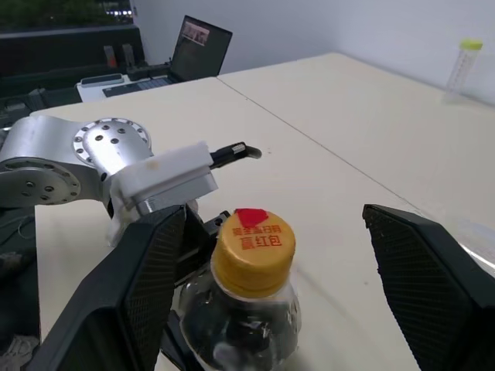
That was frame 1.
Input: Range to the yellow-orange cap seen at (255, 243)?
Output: The yellow-orange cap seen at (255, 243) sits about 111 millimetres away.
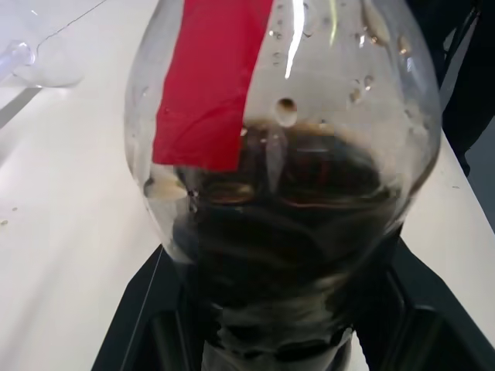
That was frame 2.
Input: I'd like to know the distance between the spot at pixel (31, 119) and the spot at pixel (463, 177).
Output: It comes to 301 millimetres.
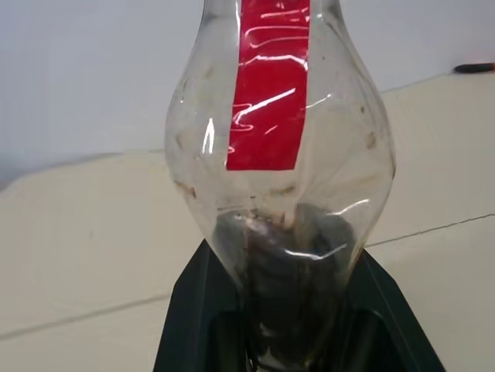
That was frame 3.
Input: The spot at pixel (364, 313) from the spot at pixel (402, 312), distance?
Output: The distance is about 9 millimetres.
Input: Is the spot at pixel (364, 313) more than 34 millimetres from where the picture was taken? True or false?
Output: True
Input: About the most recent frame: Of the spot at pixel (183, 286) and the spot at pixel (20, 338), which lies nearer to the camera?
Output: The spot at pixel (183, 286) is closer.
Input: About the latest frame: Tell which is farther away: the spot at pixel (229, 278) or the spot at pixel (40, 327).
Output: I'd go with the spot at pixel (40, 327).
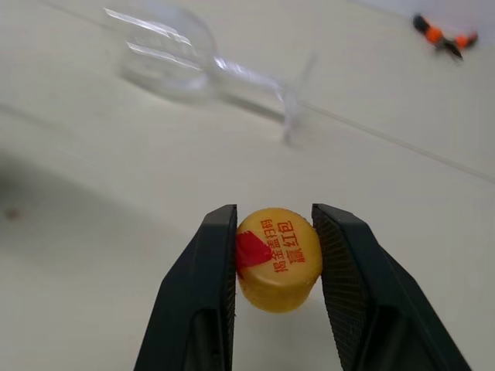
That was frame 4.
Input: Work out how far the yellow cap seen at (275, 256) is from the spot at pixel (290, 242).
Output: 6 millimetres or so.
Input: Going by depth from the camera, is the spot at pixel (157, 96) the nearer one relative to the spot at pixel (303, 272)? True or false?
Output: False
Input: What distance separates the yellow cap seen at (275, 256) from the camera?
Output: It's 82 millimetres away.
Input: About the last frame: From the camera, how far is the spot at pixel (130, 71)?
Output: About 301 millimetres.
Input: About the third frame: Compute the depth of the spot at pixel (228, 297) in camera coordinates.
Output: About 62 millimetres from the camera.
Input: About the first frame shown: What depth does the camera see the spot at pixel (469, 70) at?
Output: It's 561 millimetres away.
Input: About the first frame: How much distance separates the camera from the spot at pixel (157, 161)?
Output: Around 144 millimetres.
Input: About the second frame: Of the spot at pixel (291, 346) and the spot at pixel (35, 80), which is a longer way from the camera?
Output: The spot at pixel (35, 80), I'd say.
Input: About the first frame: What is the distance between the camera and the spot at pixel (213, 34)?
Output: I'd estimate 888 millimetres.
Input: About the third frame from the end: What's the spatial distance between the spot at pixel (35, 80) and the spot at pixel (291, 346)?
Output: That's roughly 309 millimetres.
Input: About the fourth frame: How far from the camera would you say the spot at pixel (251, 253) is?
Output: That's 82 millimetres.
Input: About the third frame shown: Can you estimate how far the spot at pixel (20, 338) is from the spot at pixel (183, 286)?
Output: The distance is about 228 millimetres.
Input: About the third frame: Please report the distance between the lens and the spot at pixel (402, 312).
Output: Somewhere near 63 millimetres.
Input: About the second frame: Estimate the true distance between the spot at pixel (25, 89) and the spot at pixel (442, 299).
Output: Roughly 320 millimetres.
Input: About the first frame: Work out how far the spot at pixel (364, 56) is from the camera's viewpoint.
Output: Roughly 775 millimetres from the viewpoint.
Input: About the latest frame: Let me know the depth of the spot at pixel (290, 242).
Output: It's about 85 millimetres away.
